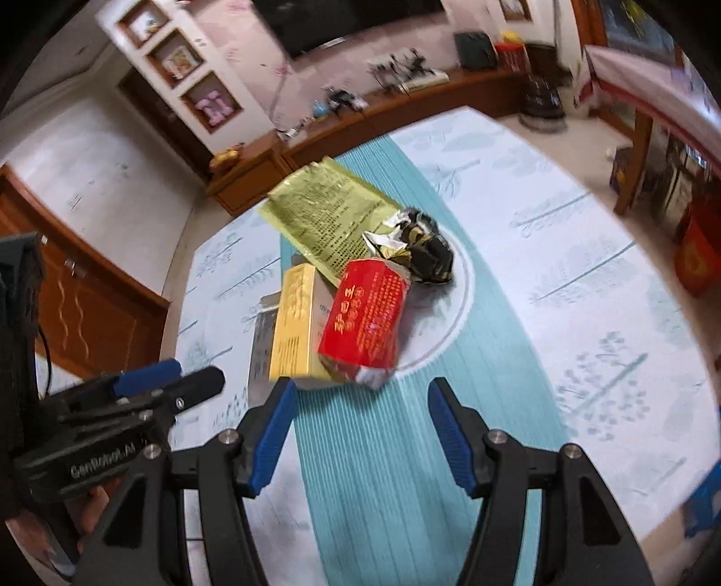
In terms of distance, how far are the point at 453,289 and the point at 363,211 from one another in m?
0.120

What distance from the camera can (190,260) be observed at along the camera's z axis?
2095 millimetres

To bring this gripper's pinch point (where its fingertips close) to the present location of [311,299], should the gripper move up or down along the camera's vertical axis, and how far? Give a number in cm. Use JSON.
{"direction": "up", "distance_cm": 4.6}

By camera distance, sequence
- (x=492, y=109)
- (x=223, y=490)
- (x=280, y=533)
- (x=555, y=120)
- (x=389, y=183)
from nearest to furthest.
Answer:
(x=223, y=490) → (x=280, y=533) → (x=389, y=183) → (x=555, y=120) → (x=492, y=109)

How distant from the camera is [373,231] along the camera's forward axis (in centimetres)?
27.5

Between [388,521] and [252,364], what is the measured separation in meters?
0.209

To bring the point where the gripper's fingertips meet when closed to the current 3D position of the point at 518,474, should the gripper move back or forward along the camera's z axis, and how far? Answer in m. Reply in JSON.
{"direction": "back", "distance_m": 0.071}

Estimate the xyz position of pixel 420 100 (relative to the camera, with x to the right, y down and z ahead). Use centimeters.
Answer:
(34.5, -122.4, 124.2)

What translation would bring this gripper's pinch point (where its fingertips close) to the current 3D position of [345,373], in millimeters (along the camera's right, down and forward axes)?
(-13, 13, 80)

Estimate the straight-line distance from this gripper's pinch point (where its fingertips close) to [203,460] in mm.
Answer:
82

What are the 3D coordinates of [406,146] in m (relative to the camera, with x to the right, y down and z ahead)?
(0.074, -0.272, 0.397)

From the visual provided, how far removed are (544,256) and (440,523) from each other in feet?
0.846

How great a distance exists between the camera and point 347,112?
1.382m

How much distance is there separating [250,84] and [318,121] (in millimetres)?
561

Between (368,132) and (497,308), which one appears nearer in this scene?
(497,308)

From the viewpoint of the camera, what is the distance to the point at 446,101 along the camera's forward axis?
125.7 cm

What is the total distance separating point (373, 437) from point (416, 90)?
5.793 feet

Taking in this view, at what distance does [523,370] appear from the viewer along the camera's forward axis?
19.3 centimetres

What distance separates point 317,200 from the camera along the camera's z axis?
10.05 inches

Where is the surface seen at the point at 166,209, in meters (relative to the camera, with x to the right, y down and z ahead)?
(-2.022, -1.048, 2.199)

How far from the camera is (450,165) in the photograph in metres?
0.336

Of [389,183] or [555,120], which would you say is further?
[555,120]

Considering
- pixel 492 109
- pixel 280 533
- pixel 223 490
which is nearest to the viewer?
pixel 223 490

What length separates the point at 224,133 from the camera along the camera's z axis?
139.8cm

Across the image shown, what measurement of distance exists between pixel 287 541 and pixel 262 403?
14.8cm

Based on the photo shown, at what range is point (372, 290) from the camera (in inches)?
8.52

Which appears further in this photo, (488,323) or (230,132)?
(230,132)
